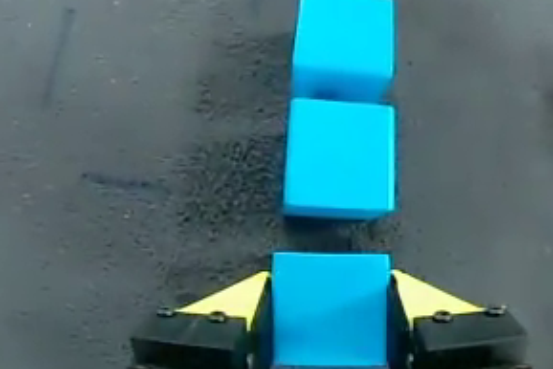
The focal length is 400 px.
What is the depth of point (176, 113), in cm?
13.9
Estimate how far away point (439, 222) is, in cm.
13.6
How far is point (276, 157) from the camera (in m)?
0.138
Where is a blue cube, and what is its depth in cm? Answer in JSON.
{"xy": [345, 29], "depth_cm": 12.4}
